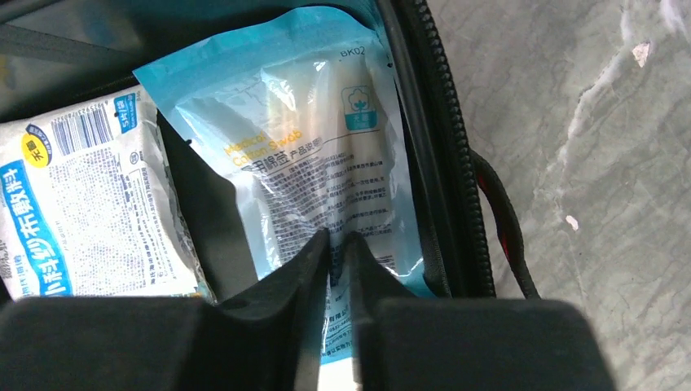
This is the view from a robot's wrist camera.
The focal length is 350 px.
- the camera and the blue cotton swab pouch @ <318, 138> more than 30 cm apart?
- no
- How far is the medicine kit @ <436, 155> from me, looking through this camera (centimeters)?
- 7.8 cm
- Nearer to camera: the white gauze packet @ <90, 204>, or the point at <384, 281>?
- the point at <384, 281>
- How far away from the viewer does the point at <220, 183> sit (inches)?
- 6.6 in
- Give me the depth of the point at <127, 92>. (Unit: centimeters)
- 14.6 cm
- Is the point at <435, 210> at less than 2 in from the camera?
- no
